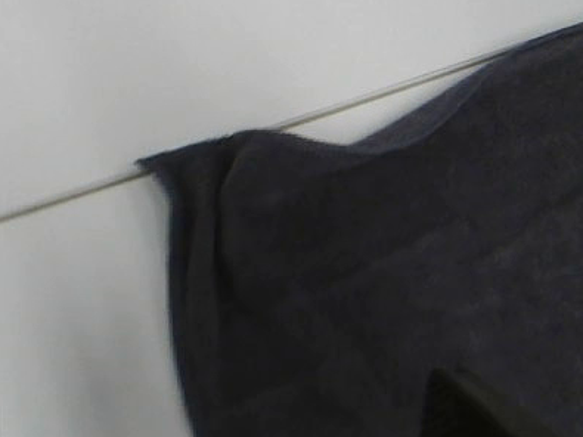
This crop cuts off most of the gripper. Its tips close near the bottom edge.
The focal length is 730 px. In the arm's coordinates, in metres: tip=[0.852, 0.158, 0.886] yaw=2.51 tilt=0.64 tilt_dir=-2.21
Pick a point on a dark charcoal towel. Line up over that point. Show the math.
Dark charcoal towel: pixel (496, 235)
Spot straight below the gripper: (194, 430)
Gap right in the picture ≈ 0.122 m
Gap up in the picture ≈ 0.078 m
Picture right, in the arm's axes = (cos(yaw), sin(yaw)) = (cos(2.51), sin(2.51)) = (-0.807, 0.590)
Picture up, in the arm's axes = (-sin(yaw), cos(yaw)) = (-0.590, -0.807)
Move = gap right * picture right + gap up * picture up = 0.122 * (-0.807, 0.590) + 0.078 * (-0.590, -0.807) = (-0.144, 0.009) m
Goal = tip + move = (0.852, 0.158) + (-0.144, 0.009) = (0.708, 0.167) m
Length of the move = sqrt((-0.144)^2 + 0.009^2) = 0.144 m
Lined up before the move (within 0.02 m)? 0.144 >= 0.02, so no
